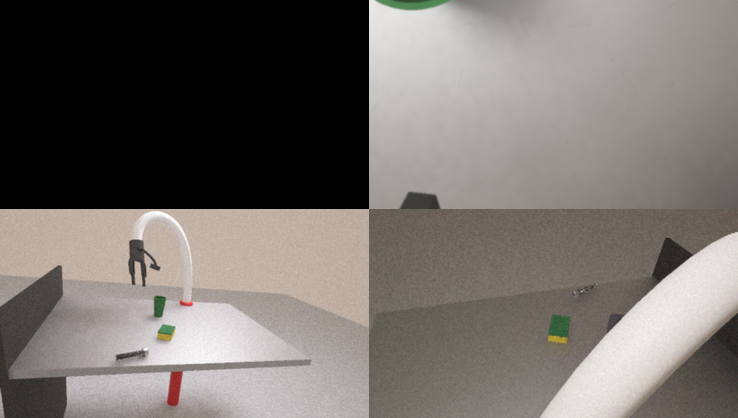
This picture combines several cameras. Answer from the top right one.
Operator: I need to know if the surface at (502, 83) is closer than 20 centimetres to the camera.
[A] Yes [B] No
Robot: [B]
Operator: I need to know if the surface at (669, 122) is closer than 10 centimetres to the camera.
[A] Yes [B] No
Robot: [B]
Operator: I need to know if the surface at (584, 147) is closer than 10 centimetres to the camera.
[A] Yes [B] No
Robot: [B]
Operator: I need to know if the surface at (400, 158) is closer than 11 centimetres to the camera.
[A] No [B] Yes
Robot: [A]
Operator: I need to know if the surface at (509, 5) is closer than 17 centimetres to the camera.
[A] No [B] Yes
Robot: [A]
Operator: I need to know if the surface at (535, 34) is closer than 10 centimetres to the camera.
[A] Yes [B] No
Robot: [B]
